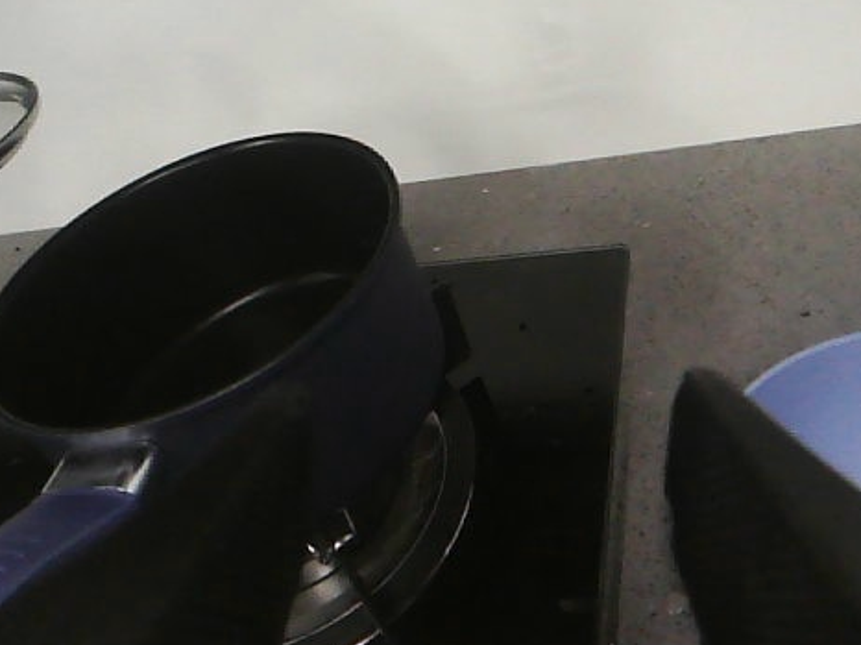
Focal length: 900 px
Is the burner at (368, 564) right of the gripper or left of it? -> left
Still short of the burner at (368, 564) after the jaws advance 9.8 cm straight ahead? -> yes
